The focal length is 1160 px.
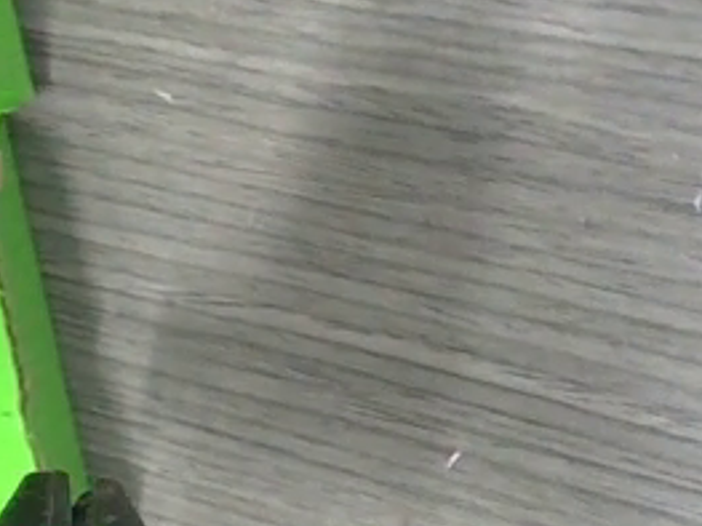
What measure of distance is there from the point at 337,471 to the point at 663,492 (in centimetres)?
4.4

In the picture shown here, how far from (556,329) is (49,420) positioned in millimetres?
74

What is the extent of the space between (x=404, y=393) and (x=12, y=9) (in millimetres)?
80

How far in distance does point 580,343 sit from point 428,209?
27mm

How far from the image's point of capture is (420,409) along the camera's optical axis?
6.63 inches

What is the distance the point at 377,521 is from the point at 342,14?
0.07 m

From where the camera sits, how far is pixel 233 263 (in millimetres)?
170

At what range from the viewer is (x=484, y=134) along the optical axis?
0.523 ft

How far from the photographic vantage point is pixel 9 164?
0.17 meters

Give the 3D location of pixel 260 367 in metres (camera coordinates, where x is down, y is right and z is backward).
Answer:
(0.015, -0.014, -0.172)

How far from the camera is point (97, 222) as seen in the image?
173 mm

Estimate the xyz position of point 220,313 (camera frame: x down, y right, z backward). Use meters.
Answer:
(0.008, -0.020, -0.172)

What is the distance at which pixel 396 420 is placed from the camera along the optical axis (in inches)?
6.67

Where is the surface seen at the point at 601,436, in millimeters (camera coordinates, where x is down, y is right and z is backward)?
(24, 32, -164)

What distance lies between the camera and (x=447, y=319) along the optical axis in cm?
16.5

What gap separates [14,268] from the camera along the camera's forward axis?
6.52 inches

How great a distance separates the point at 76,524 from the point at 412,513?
0.07m

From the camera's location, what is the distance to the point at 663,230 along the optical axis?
15.8 centimetres
